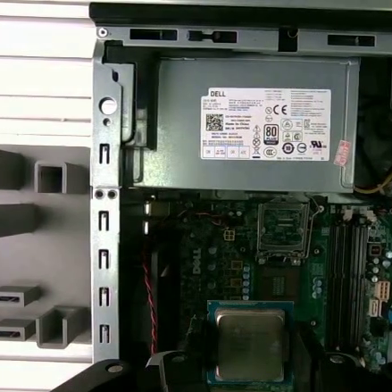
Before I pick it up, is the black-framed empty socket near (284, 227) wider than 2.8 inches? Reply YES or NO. NO
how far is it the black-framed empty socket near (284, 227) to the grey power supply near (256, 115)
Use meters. 0.166 meters
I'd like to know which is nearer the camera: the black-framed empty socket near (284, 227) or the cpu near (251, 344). The cpu
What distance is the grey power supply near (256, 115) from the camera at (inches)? 8.3 inches
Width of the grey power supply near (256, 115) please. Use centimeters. 7.8 centimeters
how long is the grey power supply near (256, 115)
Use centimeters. 11.9 centimeters
